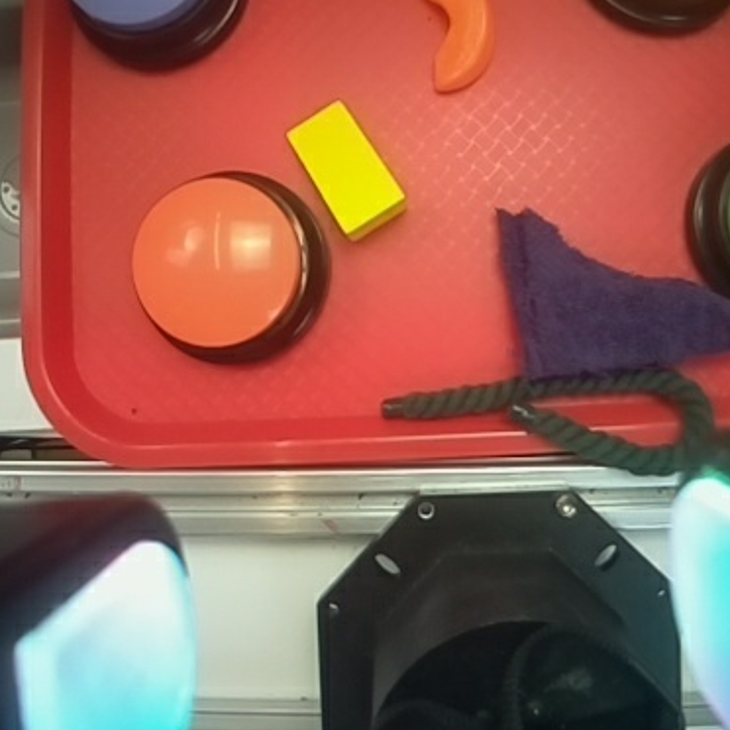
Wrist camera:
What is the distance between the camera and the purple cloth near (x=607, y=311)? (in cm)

29.1 centimeters.

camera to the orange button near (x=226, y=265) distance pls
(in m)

0.282 meters.

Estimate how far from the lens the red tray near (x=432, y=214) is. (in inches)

12.1 inches.

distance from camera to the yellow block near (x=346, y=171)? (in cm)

29.7 centimeters.

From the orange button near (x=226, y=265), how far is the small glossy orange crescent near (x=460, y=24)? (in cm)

15.6 centimeters.

